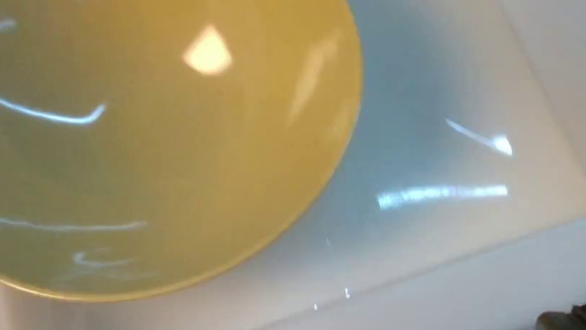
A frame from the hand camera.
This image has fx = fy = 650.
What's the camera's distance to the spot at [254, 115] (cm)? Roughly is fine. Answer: 38 centimeters
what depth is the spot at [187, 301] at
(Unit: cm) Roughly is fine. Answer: 37 centimeters
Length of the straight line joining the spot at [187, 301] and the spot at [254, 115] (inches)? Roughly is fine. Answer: 4 inches
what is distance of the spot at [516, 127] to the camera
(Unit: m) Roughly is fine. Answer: 0.40 meters
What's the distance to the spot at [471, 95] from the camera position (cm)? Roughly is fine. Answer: 41 centimeters
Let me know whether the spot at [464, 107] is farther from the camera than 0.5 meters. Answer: No
